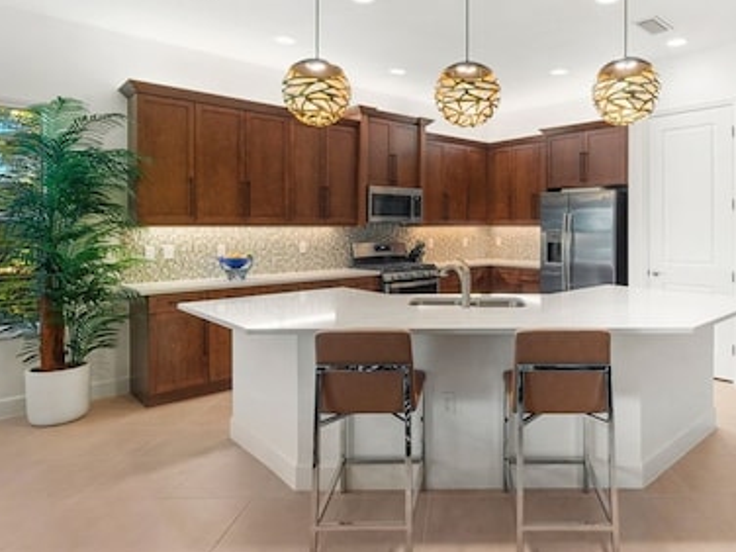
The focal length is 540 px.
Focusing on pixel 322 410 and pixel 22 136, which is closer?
pixel 322 410

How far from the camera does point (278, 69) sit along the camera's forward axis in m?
5.36

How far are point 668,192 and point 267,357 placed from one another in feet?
12.2

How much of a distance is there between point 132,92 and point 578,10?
11.4 feet

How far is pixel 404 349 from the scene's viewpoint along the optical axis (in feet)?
7.40

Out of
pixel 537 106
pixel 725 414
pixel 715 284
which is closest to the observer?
pixel 725 414

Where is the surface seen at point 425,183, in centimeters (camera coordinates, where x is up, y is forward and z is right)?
(108, 613, 70)

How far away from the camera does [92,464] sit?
3512 mm

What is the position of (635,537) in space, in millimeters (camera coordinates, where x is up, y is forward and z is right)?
(-1134, 2266, 1169)

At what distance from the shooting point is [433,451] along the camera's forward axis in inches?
112

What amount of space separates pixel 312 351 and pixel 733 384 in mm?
3606

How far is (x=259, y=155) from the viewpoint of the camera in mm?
5000

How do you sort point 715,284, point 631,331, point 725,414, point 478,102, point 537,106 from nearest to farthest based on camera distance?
point 631,331 < point 478,102 < point 725,414 < point 715,284 < point 537,106

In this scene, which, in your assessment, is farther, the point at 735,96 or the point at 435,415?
the point at 735,96

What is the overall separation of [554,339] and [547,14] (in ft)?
8.81

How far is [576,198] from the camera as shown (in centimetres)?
524

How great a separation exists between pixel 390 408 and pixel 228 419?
83.2 inches

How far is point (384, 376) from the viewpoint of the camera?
229 cm

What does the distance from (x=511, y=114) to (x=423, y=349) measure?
4907 millimetres

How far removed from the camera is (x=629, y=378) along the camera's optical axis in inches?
102

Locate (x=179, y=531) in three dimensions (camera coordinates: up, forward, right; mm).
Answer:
(-1118, 2711, -794)

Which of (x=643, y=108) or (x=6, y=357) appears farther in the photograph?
(x=6, y=357)

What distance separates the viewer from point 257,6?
3.85 metres
